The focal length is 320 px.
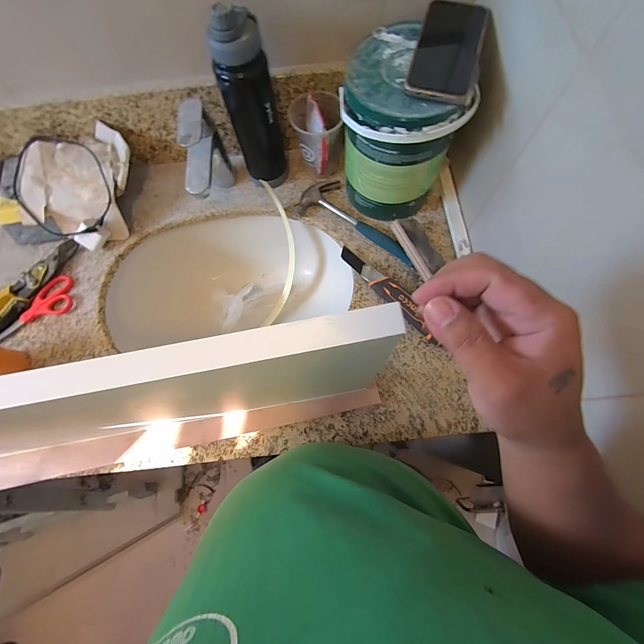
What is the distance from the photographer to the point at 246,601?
0.681ft

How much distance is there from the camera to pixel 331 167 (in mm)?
629

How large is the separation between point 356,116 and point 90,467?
0.644m

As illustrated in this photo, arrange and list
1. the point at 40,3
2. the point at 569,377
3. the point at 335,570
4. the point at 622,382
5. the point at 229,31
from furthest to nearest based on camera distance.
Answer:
the point at 40,3 → the point at 229,31 → the point at 622,382 → the point at 335,570 → the point at 569,377

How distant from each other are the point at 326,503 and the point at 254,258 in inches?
24.21

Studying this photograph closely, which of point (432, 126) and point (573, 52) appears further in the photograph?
point (432, 126)

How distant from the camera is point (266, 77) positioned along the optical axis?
0.464 m

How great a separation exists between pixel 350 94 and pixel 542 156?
0.250 m

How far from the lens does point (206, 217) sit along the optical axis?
62.8 centimetres

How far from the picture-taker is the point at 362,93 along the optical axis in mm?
409

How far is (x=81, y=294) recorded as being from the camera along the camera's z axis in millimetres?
587

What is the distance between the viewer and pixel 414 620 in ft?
0.546

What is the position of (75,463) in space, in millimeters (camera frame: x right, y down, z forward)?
(-375, 216, 483)

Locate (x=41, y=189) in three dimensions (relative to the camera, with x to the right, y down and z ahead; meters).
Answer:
(-0.492, -0.232, 0.558)

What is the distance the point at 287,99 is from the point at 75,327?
553mm

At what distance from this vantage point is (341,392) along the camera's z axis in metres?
0.499

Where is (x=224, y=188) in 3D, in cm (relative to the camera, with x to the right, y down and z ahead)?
(-19.8, -27.0, 64.2)

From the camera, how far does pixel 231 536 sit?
0.281 metres

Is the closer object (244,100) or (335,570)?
(335,570)

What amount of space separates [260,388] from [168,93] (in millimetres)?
514

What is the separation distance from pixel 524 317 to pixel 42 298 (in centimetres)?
74.1

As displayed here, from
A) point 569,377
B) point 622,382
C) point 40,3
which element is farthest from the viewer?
point 40,3

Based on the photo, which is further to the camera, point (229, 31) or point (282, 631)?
point (229, 31)
